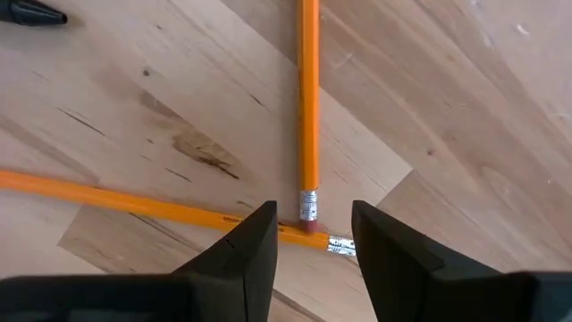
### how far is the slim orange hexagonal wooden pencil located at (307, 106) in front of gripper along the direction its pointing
Along the tool axis, the slim orange hexagonal wooden pencil located at (307, 106) sits beyond the tool tip by 17 mm.

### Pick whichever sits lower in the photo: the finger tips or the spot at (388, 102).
In the photo, the finger tips appear lower than the spot at (388, 102).

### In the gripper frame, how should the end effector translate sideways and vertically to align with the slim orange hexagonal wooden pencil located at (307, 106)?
Aligning the claw with the slim orange hexagonal wooden pencil located at (307, 106) in gripper coordinates takes 4 mm left and 36 mm up.

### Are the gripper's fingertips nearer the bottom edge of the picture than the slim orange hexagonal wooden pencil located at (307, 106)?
Yes.

